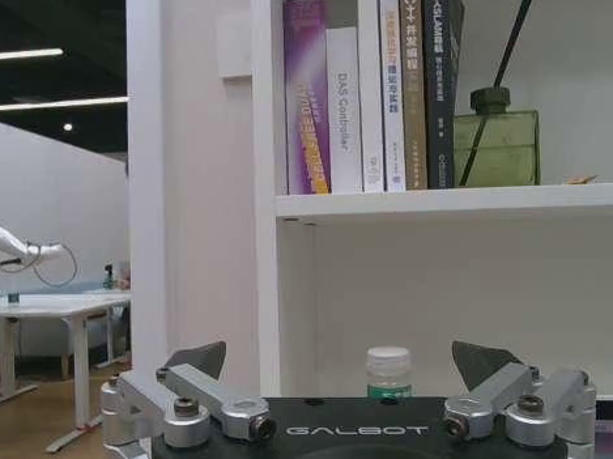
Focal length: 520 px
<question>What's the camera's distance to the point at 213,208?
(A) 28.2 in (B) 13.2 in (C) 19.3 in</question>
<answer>A</answer>
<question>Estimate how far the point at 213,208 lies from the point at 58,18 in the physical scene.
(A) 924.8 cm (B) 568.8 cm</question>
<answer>B</answer>
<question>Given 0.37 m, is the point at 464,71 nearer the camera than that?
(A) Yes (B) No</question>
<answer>B</answer>
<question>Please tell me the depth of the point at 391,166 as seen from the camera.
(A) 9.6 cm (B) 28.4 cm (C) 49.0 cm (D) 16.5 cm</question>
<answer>C</answer>
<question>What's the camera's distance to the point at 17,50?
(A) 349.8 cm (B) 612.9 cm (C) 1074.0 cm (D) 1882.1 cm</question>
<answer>B</answer>
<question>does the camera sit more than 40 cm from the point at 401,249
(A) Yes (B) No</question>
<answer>A</answer>
